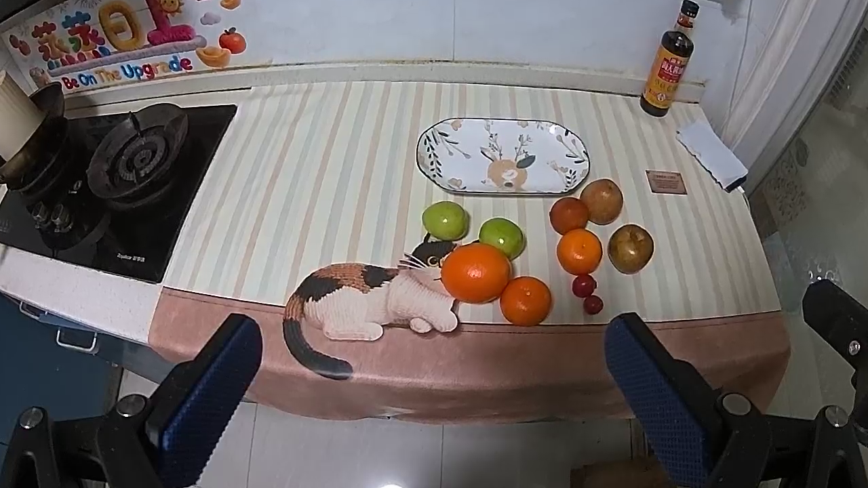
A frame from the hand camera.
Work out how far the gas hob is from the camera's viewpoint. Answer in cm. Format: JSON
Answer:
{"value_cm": 64.9}
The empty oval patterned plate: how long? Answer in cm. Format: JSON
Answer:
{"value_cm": 28.1}
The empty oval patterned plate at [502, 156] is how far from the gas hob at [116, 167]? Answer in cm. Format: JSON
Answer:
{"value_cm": 73.7}
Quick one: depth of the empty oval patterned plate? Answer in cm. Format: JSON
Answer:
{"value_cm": 66.4}
